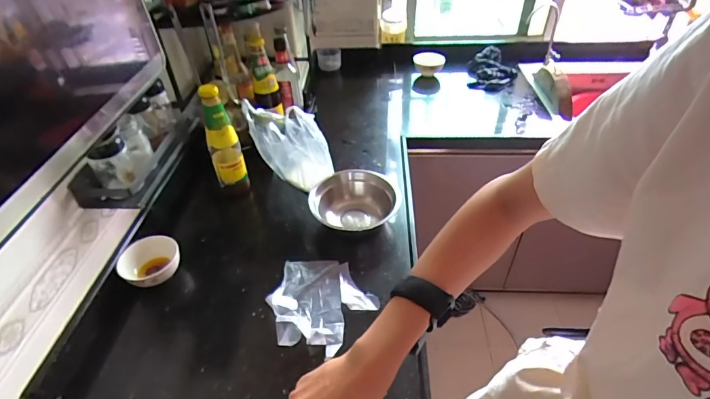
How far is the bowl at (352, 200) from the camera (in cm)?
88.7
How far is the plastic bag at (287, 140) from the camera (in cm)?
98.0
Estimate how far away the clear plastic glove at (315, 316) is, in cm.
73.0
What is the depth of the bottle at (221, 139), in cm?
91.9
